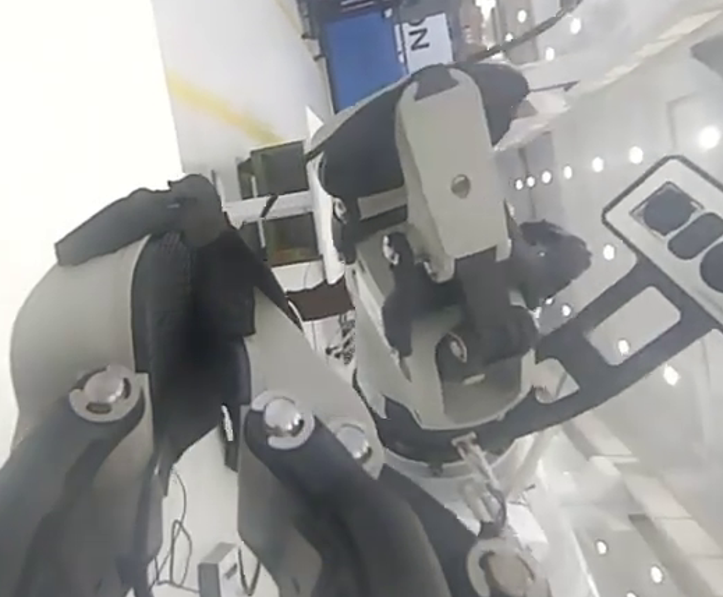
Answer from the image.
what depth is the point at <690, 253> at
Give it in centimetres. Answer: 25
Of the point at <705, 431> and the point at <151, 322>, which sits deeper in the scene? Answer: point at <705, 431>
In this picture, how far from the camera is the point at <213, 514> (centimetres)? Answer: 225
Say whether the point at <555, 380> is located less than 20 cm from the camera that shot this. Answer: No.
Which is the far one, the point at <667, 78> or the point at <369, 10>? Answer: point at <667, 78>
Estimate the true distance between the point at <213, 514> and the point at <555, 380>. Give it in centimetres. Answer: 220
